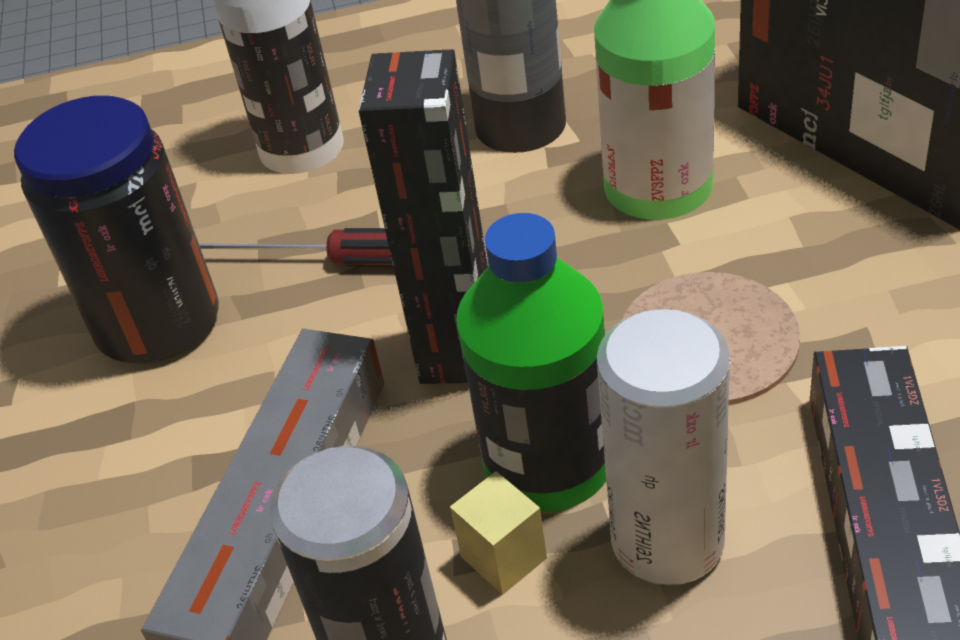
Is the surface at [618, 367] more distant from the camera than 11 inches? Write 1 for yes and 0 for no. 1
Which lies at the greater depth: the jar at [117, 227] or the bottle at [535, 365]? The jar
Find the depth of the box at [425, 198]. Roughly 24.3 inches
